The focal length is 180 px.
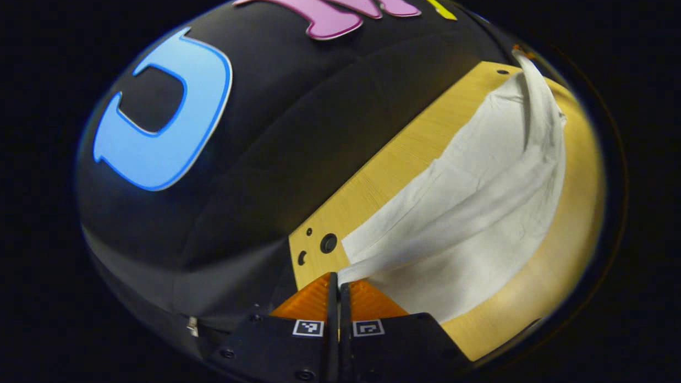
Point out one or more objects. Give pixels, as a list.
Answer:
- trousers [472,214]

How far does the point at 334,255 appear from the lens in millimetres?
361

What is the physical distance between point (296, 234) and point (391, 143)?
397 mm

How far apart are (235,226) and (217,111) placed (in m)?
0.30

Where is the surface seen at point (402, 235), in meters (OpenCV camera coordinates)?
(0.107, 0.084, 0.279)

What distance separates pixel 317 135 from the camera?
12.45 inches

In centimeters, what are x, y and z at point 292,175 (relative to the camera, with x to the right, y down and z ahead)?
(-10.0, -3.7, 35.6)

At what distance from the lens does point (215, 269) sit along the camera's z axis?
371mm

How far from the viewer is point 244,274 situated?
1.379 feet

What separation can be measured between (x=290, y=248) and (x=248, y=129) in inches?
16.80

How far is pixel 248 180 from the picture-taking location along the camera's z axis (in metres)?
0.31

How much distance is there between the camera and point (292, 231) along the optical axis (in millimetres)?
502

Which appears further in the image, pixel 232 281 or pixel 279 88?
pixel 232 281

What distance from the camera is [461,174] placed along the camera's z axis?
0.26 meters

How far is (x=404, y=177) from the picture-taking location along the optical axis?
1.158 feet

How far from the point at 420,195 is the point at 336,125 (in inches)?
8.53

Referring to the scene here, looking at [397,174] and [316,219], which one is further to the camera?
[316,219]

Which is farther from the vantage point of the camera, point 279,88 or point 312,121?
point 312,121
